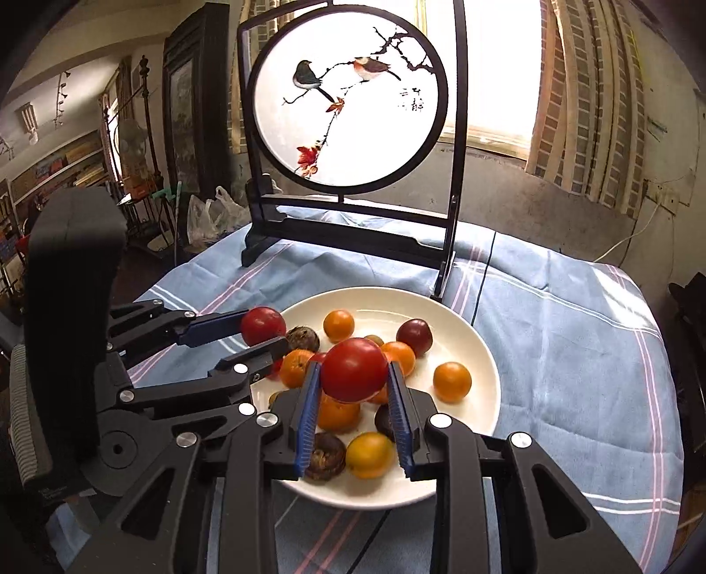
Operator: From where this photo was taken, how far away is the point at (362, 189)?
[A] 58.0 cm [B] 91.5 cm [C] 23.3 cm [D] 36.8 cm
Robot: D
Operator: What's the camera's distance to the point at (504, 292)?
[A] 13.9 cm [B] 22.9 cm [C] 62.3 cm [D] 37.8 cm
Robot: D
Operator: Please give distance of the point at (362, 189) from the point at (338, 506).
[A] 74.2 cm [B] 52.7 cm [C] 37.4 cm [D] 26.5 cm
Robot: C
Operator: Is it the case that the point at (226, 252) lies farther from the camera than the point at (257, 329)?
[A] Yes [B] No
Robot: A
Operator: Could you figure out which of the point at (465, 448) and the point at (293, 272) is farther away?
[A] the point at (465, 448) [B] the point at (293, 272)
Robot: B
